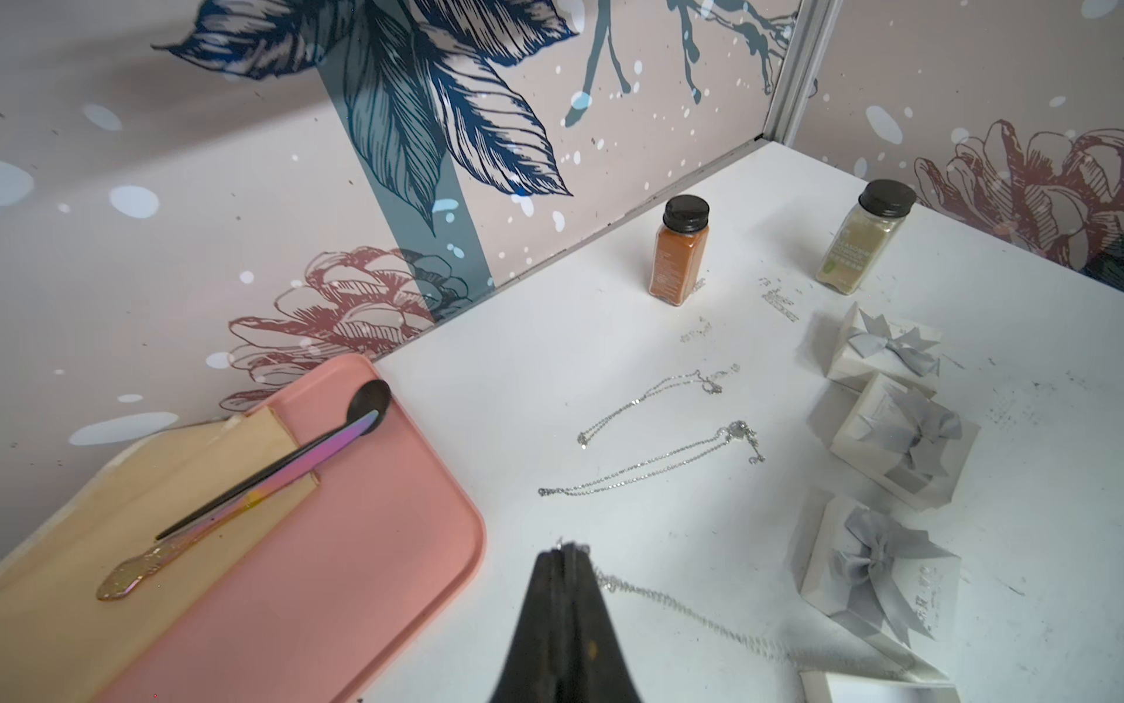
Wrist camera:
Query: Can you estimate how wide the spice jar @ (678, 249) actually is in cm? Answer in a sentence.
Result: The breadth of the spice jar @ (678, 249) is about 4.9 cm.
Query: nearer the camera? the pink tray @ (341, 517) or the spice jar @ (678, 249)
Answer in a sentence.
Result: Checking the pink tray @ (341, 517) against the spice jar @ (678, 249), the one with less depth is the pink tray.
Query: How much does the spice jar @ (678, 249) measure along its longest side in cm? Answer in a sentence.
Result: End to end, the spice jar @ (678, 249) spans about 10.9 cm.
